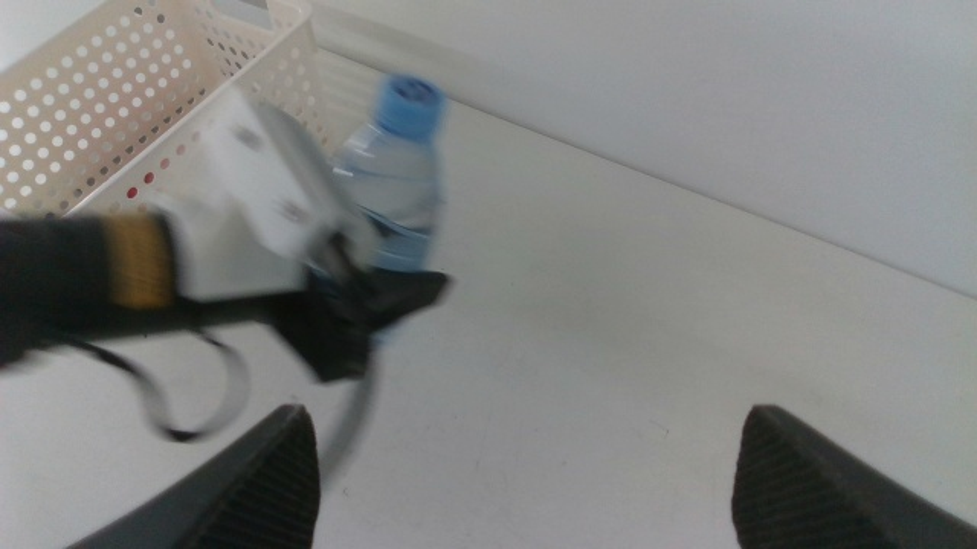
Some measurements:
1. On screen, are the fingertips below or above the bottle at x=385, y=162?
below
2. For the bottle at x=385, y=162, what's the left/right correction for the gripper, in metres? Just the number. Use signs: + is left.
0.061
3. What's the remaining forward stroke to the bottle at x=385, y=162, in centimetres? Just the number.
25.4
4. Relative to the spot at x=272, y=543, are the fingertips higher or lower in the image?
higher
